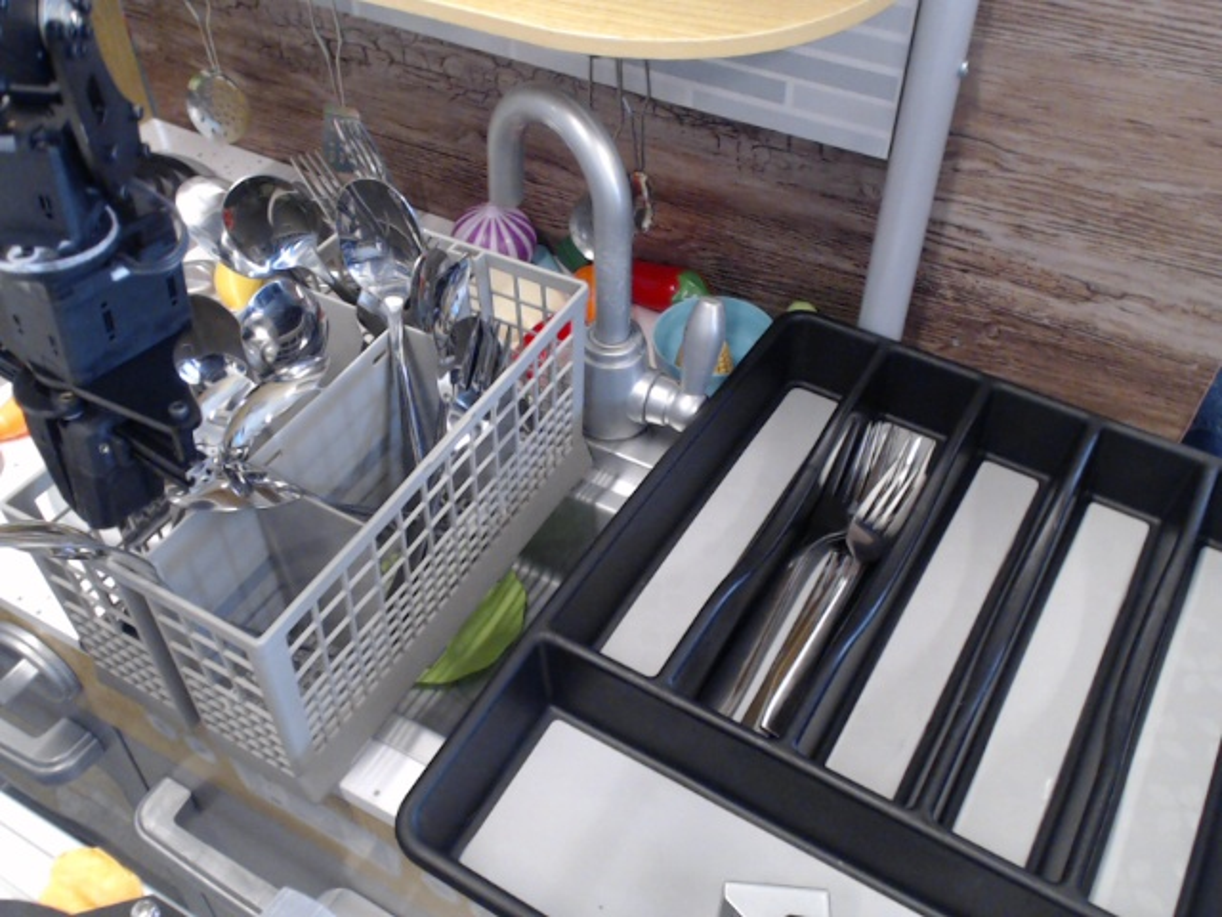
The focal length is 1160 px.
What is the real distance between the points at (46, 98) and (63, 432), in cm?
11.5
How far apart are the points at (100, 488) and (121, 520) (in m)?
0.02
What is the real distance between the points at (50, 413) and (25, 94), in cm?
10.4
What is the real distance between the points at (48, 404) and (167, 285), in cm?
5.7
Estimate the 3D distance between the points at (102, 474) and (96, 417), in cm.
1.9
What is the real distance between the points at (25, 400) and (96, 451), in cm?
3.2
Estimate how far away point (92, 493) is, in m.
0.39
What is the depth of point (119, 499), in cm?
38.3
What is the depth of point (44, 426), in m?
0.38
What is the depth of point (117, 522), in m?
0.39
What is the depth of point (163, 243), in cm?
35.6
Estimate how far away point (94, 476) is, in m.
0.37
